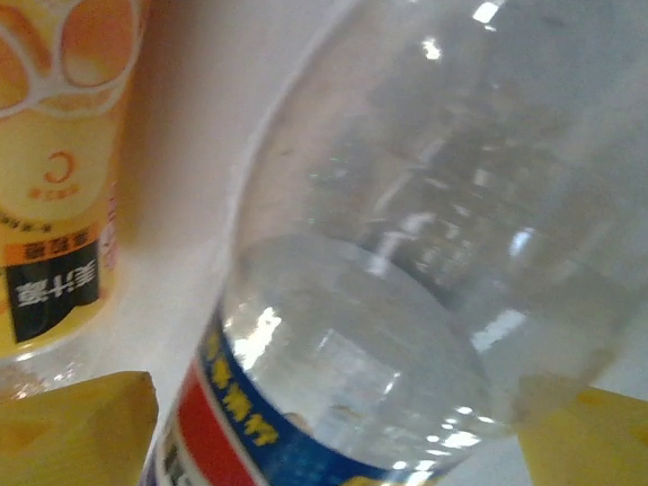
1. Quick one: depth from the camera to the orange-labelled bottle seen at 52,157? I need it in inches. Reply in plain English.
It's roughly 3.4 inches from the lens.
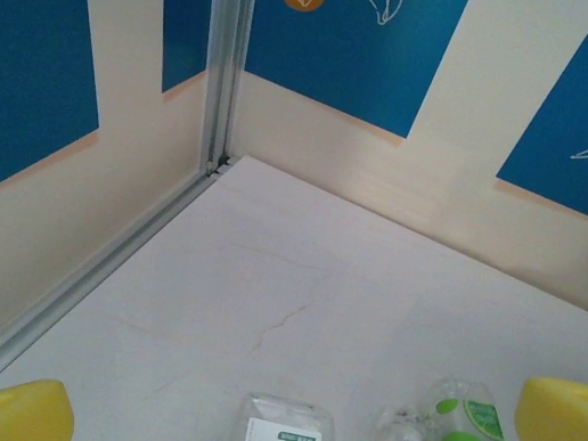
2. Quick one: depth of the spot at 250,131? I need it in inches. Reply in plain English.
It's roughly 27.5 inches from the lens.
